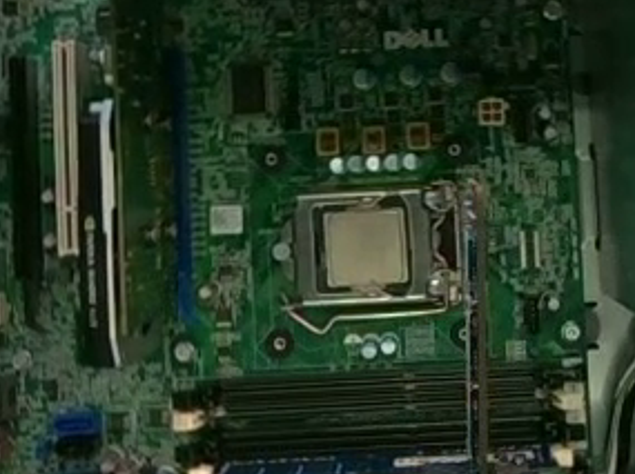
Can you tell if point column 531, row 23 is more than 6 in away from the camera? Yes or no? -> Yes
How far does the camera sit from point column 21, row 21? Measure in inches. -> Point column 21, row 21 is at a depth of 14.7 in.
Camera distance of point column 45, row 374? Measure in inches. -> Point column 45, row 374 sits 15.0 in from the camera.
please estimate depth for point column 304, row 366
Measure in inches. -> From the viewpoint of this photo, point column 304, row 366 is 14.5 in away.
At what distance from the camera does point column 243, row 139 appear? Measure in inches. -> From the lens, point column 243, row 139 is about 14.4 in away.
